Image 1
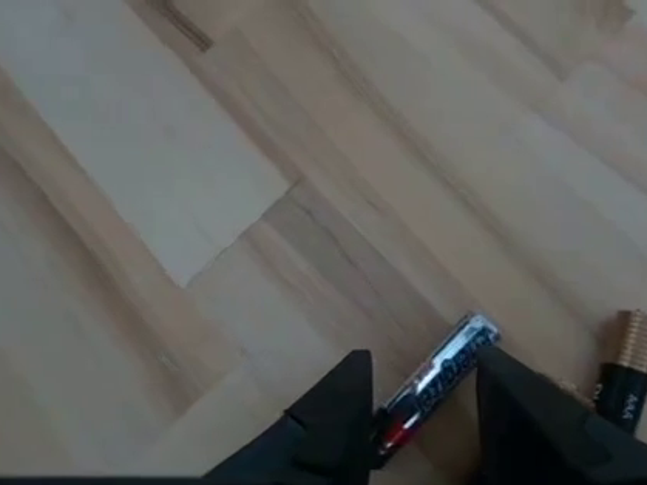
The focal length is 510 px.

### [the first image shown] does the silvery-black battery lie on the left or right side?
right

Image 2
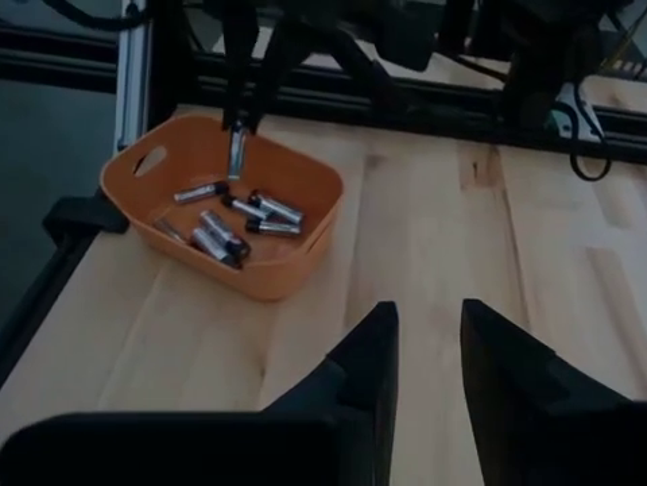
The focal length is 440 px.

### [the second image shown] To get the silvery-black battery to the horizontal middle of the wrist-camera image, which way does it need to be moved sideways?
right

